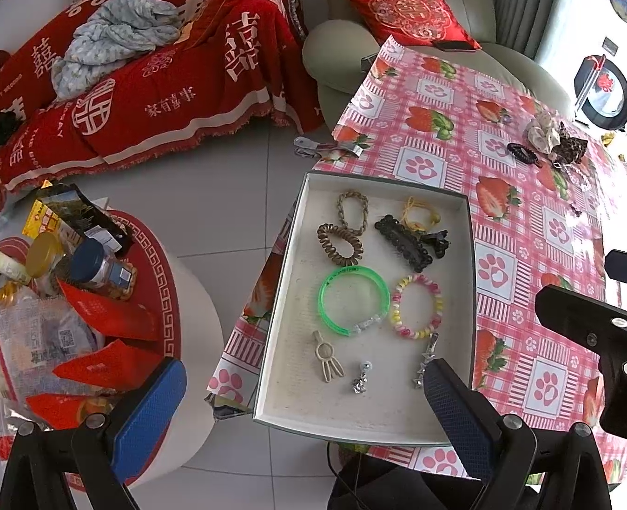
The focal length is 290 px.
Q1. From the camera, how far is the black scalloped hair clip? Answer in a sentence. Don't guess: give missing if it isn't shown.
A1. Relative to the camera, the black scalloped hair clip sits at a depth of 32.5 centimetres.

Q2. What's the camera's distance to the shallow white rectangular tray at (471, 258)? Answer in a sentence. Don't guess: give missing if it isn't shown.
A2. The depth of the shallow white rectangular tray at (471, 258) is 29.5 centimetres.

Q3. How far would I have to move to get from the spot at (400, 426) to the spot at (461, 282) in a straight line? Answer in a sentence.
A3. The segment joining the spot at (400, 426) and the spot at (461, 282) has a length of 17.7 centimetres.

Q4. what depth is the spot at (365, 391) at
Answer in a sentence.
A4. The z-distance from the camera to the spot at (365, 391) is 26.7 centimetres.

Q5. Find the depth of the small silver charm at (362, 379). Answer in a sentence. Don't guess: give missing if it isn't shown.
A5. From where the picture was taken, the small silver charm at (362, 379) is about 27.1 centimetres away.

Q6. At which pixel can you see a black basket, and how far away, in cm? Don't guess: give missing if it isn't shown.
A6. missing

